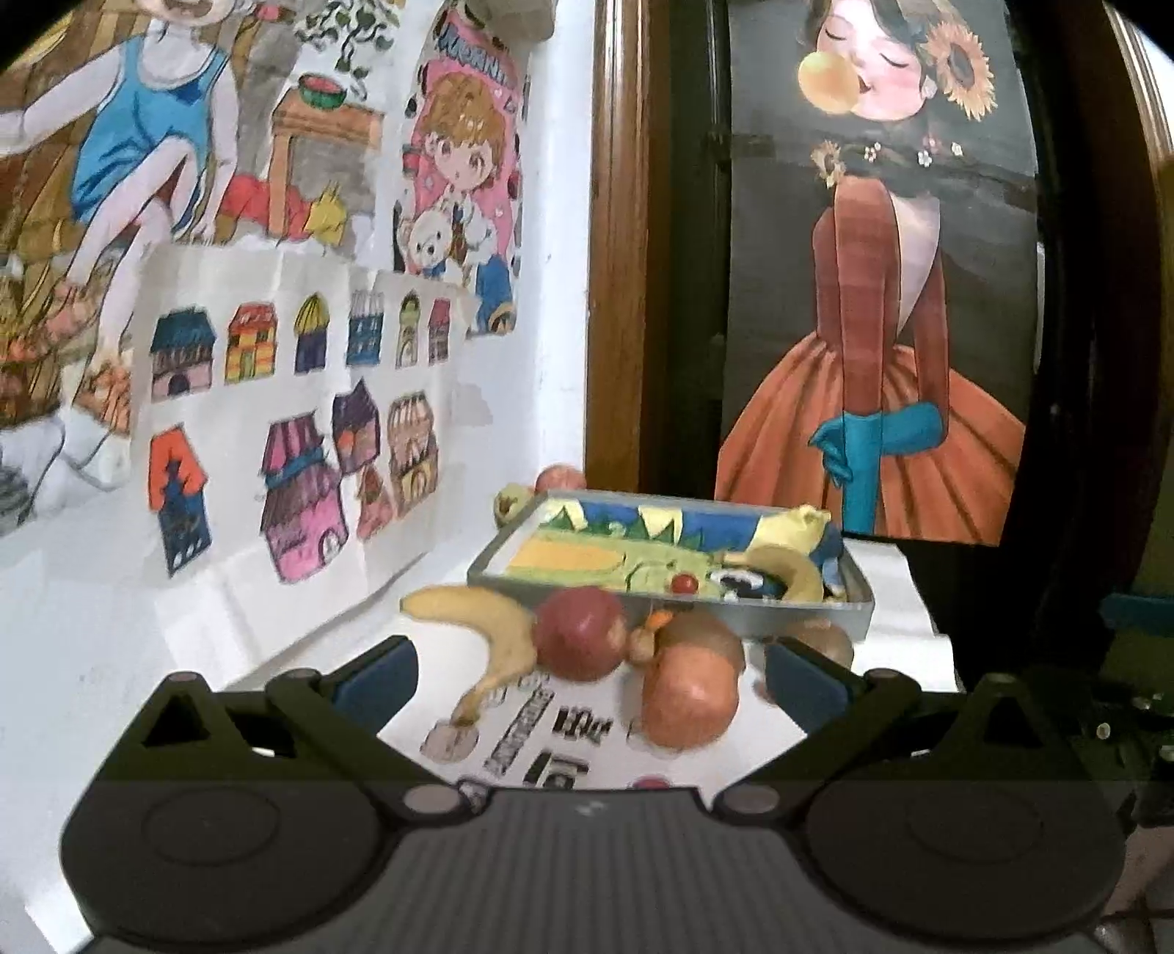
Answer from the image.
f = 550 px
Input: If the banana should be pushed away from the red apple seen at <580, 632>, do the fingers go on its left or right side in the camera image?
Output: left
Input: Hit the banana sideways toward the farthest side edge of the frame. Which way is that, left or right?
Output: left
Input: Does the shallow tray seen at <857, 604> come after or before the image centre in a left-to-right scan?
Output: after
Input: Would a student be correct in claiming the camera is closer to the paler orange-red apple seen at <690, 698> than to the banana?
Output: yes
